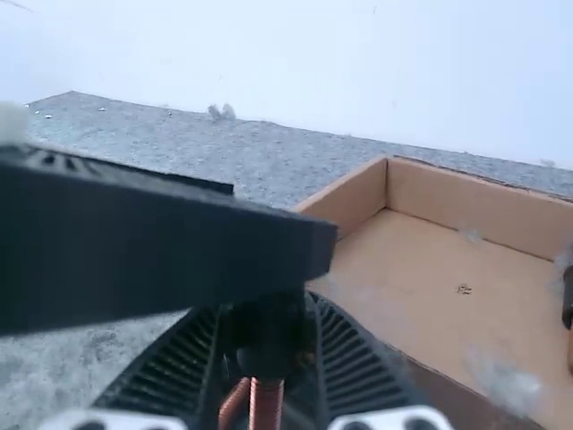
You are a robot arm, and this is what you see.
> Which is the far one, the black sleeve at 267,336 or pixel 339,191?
pixel 339,191
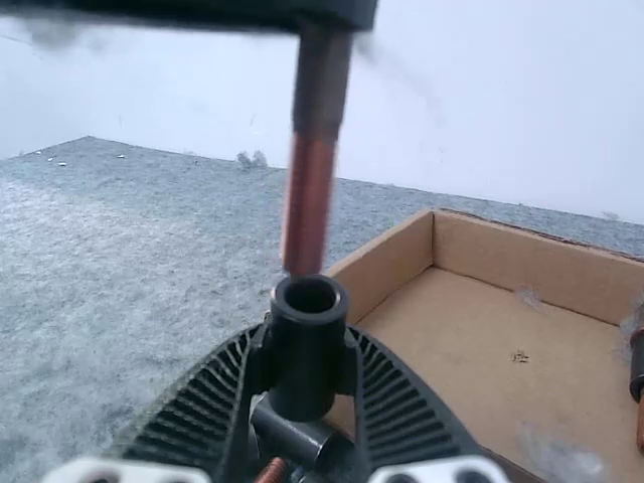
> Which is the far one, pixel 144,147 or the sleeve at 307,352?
pixel 144,147
